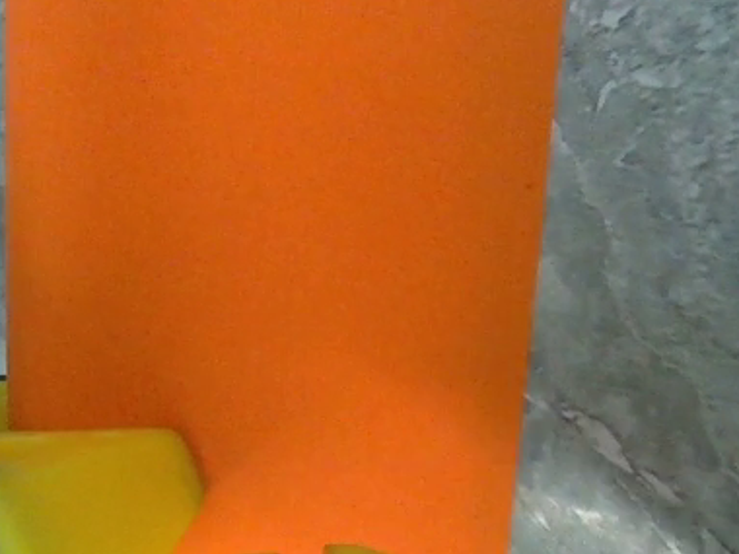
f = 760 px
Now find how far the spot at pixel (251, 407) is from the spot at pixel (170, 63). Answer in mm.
They're about 58 mm apart.
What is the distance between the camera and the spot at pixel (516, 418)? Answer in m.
About 0.109 m.
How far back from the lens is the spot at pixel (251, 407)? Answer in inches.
Its depth is about 4.9 in.
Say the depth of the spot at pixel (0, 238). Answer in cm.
Estimated at 21.1 cm.
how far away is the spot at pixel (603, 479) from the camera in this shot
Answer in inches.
Approximately 4.0 in.
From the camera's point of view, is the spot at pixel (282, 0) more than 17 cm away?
No
